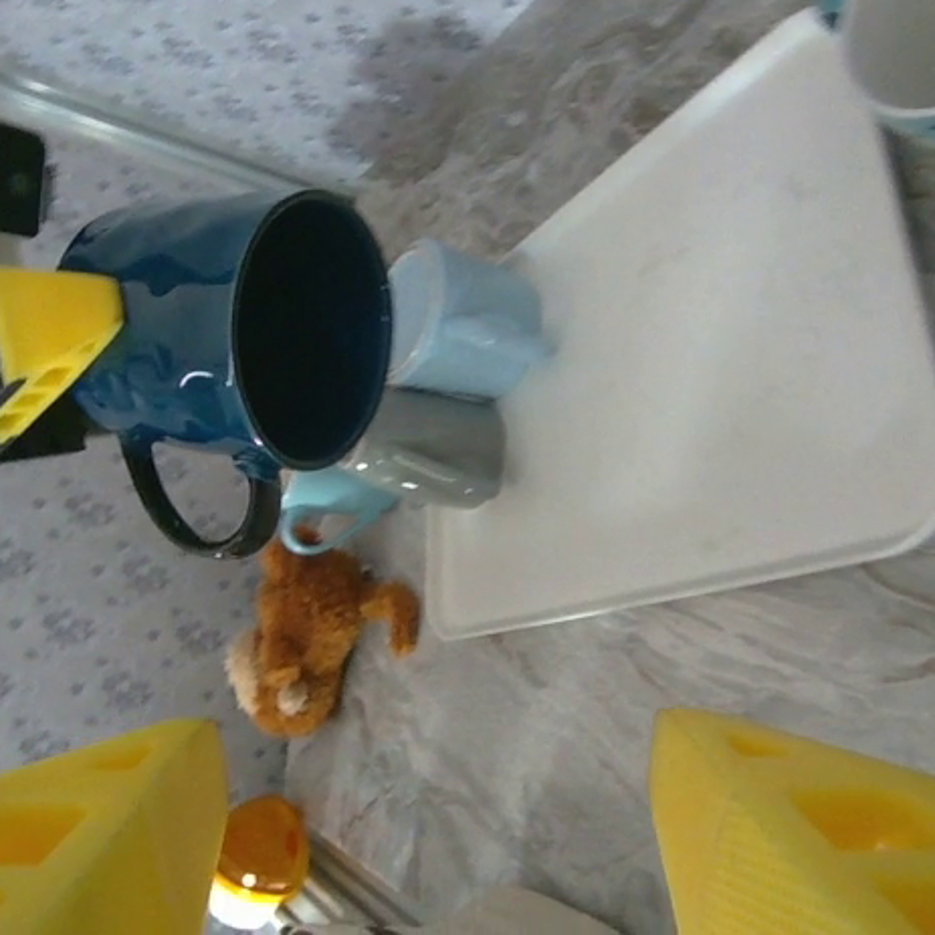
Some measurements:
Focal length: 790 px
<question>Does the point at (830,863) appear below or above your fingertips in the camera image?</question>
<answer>below</answer>
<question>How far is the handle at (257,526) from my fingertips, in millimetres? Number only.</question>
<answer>167</answer>
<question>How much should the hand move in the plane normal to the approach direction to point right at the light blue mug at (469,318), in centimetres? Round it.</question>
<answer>3 right, 7 down</answer>
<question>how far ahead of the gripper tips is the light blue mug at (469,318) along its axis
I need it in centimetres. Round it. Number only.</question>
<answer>42</answer>
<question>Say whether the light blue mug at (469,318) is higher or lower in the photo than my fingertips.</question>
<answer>higher</answer>
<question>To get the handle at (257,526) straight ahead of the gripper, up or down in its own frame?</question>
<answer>down</answer>
